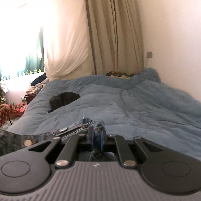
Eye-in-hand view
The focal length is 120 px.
### Between the dark garment @ column 63, row 100 and the curtains @ column 116, row 38, what's closest to the camera?
the dark garment

### If I drew a straight line from the wall socket @ column 149, row 54 to the spot at pixel column 31, row 117, how long would it be, in inches?
about 64.8 inches

### Looking at this photo, what's the depth of the spot at pixel column 118, row 96, in inches?
about 44.9 inches

### does the camera sit more than 120 inches from the wall socket @ column 149, row 54
(Y/N)
N

### At what distance from the camera does the spot at pixel column 110, row 117 appear, in inches?
about 26.8 inches

### Estimate the distance from the camera to the spot at pixel column 34, row 109. Answer in inches.
about 39.6 inches

### which of the spot at pixel column 31, row 117 and the spot at pixel column 169, row 59 does the camera see from farther away
the spot at pixel column 169, row 59

### What's the camera depth reading for the spot at pixel column 176, row 124, in inches?
about 23.9 inches

